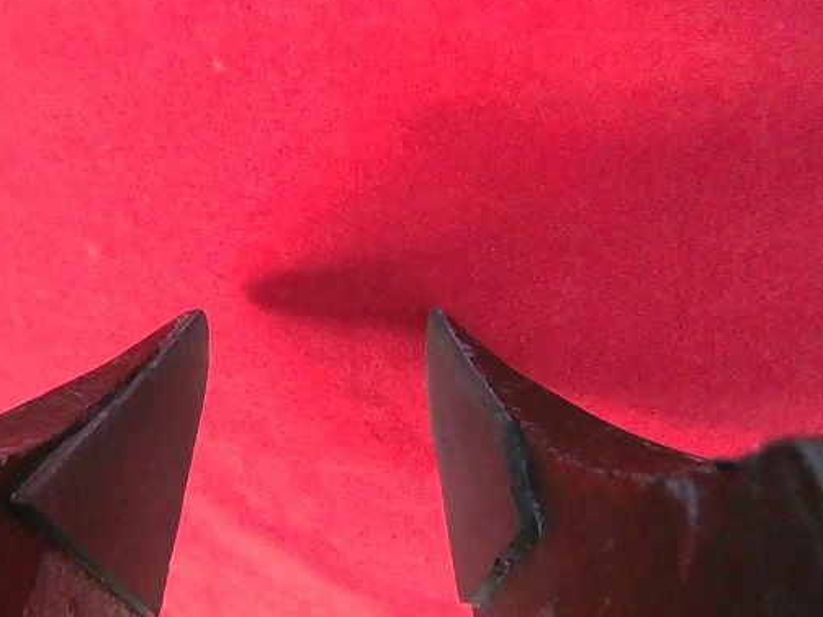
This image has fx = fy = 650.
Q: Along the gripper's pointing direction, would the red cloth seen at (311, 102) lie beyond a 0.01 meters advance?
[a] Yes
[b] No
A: a
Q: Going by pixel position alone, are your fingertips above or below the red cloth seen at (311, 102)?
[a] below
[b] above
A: a
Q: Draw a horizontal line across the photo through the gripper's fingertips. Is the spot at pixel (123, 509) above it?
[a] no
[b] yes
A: a
